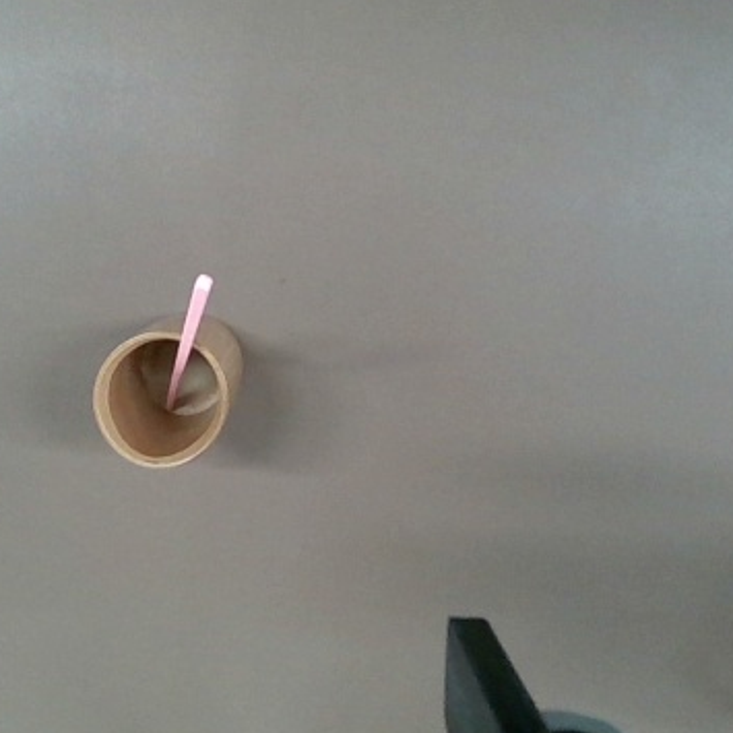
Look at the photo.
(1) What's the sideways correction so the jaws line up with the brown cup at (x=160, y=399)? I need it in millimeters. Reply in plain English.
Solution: The lateral move that lines the hand up with the brown cup at (x=160, y=399) is 66 millimeters left.
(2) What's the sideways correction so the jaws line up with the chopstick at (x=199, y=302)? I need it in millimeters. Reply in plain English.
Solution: The lateral move that lines the hand up with the chopstick at (x=199, y=302) is 23 millimeters left.
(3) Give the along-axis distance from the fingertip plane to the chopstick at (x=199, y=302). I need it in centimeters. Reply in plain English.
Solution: Measured along the approach axis, the fingertips are short of the chopstick at (x=199, y=302) by 24.1 centimeters.
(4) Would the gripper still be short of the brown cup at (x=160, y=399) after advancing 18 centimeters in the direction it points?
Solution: Yes.
